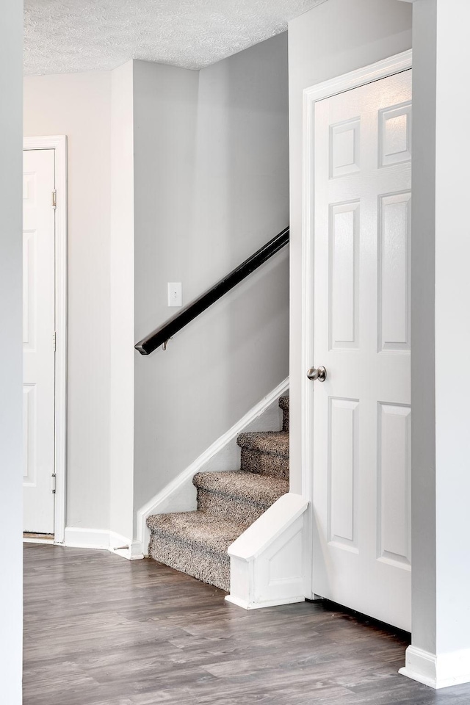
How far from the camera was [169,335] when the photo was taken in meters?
3.94

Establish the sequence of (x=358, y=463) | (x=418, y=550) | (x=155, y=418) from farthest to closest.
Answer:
(x=155, y=418) → (x=358, y=463) → (x=418, y=550)

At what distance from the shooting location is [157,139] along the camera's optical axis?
4051mm

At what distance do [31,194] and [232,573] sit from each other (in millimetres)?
2288

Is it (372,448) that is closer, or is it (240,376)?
(372,448)

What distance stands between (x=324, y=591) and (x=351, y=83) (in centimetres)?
197

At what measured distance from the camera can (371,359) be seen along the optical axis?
298cm

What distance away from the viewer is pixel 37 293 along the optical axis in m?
4.31

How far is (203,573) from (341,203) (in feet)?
5.51

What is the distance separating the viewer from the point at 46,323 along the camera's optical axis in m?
4.29

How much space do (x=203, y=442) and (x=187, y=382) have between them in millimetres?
326

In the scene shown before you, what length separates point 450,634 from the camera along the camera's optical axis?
8.18ft

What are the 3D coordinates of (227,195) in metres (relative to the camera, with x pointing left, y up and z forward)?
(0.04, 0.83, 4.27)

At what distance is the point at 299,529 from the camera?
3273 mm

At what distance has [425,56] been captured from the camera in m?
2.52

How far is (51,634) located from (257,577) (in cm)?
81

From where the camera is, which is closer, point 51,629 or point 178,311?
point 51,629

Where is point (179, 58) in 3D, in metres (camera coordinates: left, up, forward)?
(0.27, 1.43, 3.95)

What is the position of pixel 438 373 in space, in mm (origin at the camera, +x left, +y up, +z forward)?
(-629, -65, 2500)

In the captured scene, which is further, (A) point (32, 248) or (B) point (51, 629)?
(A) point (32, 248)

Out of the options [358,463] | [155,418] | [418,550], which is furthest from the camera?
[155,418]

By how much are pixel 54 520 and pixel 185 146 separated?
2057 millimetres

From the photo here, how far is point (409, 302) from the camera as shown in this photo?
280 centimetres
